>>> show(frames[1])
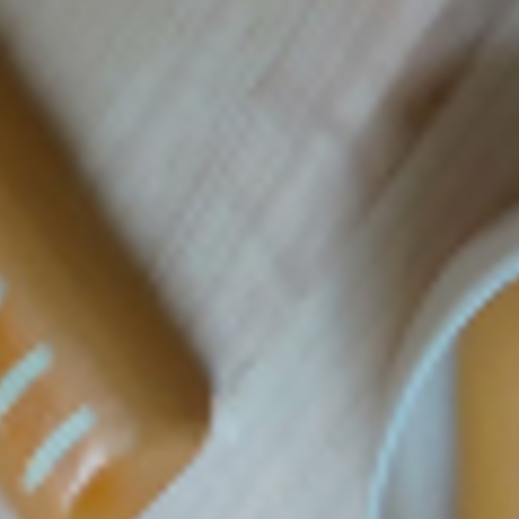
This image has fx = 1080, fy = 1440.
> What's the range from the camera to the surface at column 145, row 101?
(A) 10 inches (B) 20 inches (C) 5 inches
A
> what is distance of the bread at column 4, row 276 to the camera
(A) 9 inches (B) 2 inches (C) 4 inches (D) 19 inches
A
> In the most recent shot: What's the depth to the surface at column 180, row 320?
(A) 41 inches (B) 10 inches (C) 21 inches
B
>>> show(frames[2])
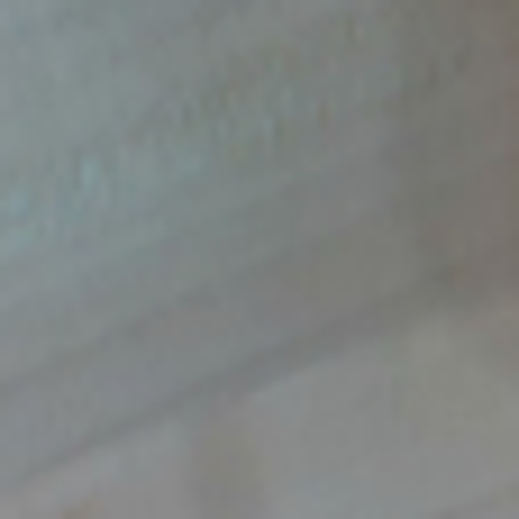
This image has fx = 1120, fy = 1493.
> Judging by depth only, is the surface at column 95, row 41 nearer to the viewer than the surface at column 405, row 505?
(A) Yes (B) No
A
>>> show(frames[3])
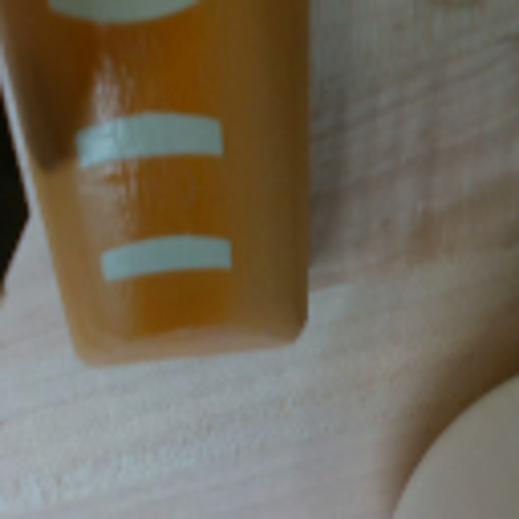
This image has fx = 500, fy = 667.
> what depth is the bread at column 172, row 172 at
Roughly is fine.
3 inches.
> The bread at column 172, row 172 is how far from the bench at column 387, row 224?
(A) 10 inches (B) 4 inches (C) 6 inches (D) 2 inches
D
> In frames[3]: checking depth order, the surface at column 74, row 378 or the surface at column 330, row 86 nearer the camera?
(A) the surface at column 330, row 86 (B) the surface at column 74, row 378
A
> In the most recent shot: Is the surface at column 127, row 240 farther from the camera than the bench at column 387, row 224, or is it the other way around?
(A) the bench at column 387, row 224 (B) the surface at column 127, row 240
A
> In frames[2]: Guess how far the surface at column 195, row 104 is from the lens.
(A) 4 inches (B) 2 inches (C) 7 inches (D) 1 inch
C
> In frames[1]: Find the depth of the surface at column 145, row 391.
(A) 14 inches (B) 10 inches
B
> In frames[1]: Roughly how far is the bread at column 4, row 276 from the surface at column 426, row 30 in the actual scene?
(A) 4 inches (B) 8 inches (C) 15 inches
A
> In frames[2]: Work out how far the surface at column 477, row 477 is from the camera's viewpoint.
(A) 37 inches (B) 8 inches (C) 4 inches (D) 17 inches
B
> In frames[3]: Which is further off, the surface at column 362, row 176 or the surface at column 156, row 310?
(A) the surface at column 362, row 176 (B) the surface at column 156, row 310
A
